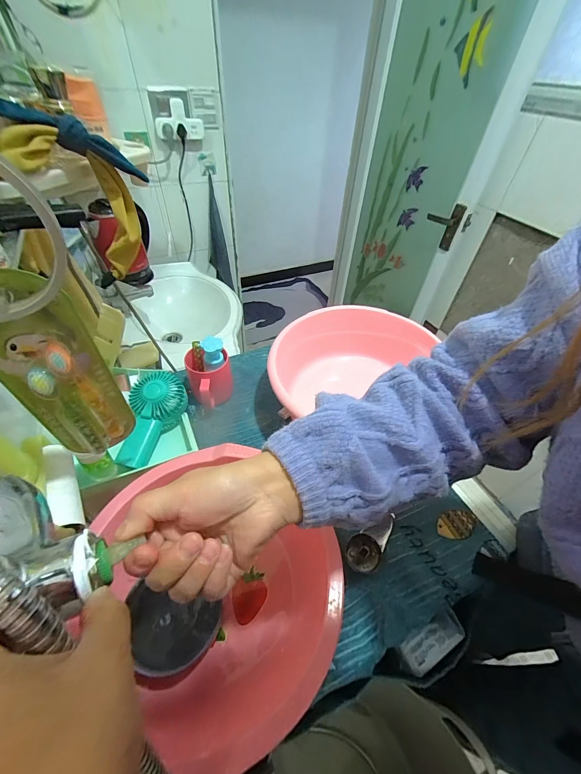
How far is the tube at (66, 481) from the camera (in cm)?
32.2
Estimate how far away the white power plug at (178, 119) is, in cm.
96.8
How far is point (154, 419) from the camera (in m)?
0.405
